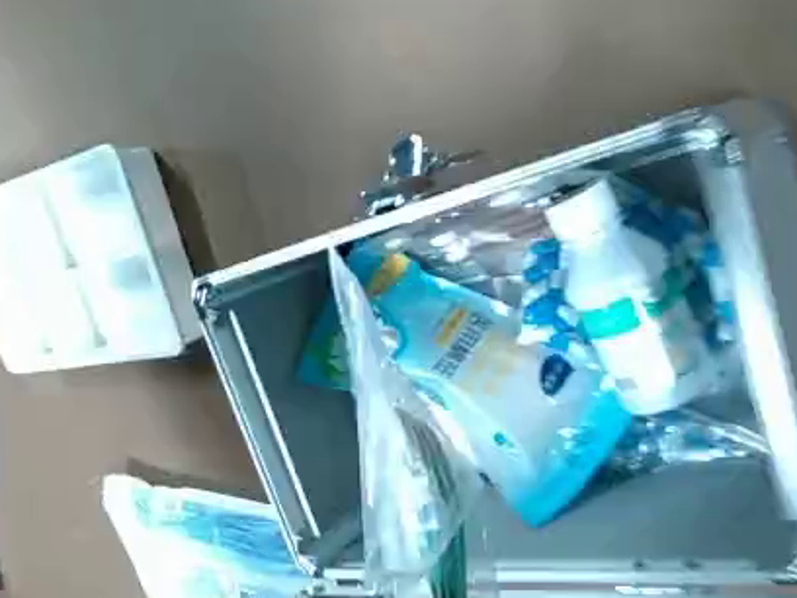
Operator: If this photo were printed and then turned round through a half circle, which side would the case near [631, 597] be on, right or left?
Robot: left
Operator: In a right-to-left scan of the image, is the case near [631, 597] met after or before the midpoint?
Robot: before
